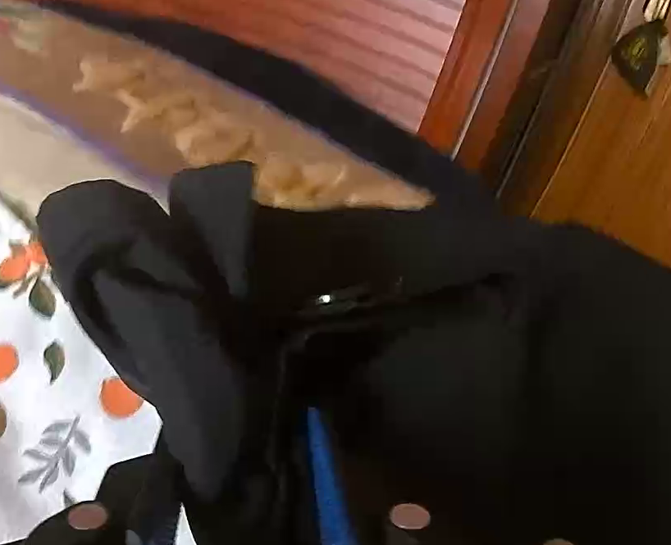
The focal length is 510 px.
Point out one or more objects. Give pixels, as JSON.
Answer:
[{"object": "black garment", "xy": [540, 400]}]

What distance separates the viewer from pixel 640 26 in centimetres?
70.6

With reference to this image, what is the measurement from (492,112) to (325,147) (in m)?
0.16

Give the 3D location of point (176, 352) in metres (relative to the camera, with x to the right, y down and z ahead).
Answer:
(-0.034, 0.017, 0.105)

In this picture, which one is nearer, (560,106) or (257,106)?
(257,106)

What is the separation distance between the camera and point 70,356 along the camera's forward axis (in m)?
0.21

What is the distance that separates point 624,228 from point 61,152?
3.182ft

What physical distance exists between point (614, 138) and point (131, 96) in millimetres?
850

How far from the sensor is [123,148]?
0.32 m

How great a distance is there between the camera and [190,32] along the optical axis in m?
0.51

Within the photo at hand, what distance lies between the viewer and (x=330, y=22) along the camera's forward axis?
1.509 ft

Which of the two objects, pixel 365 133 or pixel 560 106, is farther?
pixel 560 106

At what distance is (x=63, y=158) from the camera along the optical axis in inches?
11.66

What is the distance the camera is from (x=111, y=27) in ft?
1.52

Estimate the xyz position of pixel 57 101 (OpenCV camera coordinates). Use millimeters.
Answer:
(-213, -140, 338)

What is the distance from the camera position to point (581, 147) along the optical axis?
87.8 cm

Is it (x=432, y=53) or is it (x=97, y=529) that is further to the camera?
(x=432, y=53)
